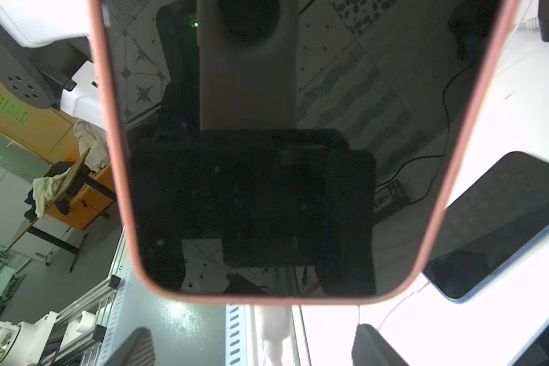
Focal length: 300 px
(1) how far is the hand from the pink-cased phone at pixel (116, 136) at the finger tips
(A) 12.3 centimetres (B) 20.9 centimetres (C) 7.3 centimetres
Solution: (C) 7.3 centimetres
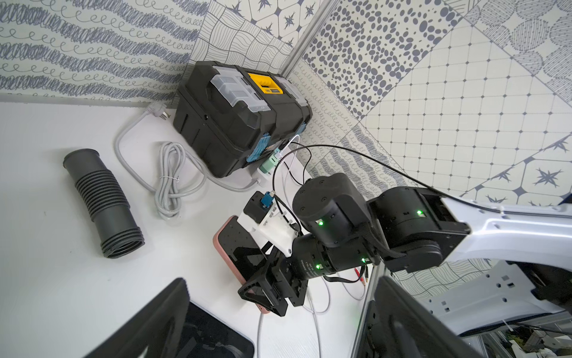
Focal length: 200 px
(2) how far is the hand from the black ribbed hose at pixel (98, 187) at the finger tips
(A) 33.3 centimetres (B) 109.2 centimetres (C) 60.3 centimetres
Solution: (A) 33.3 centimetres
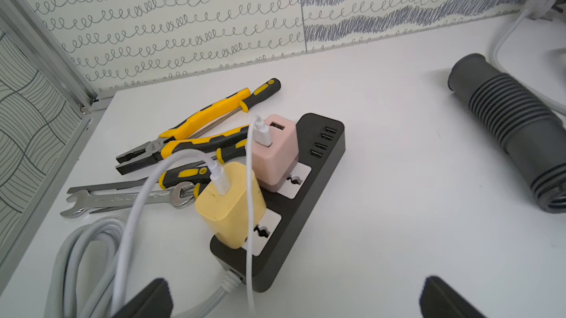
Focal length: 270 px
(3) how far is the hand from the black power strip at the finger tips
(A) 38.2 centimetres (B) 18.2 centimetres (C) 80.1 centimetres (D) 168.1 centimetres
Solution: (B) 18.2 centimetres
